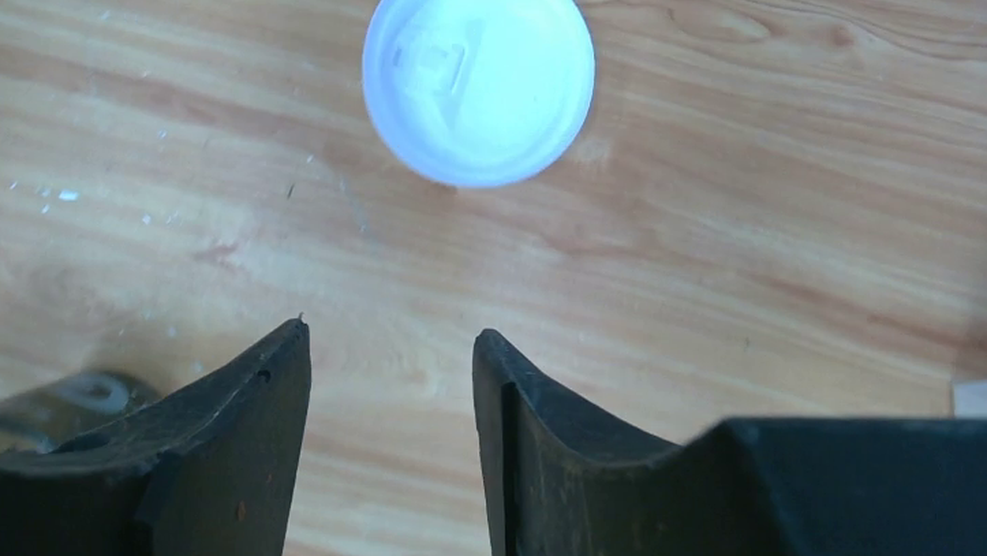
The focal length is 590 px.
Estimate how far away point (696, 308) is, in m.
0.272
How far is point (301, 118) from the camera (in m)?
0.265
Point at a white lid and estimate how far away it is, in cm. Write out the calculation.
Position in the image: (477, 48)
Opposite edges: (362, 66), (594, 66)
Size in the image = 594 - 362 = 232 px
Actual size: about 9.2 cm
Depth = focal length * actual size / size in the image = 590 * 9.2 / 232 = 23.4 cm
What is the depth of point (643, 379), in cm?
27.8
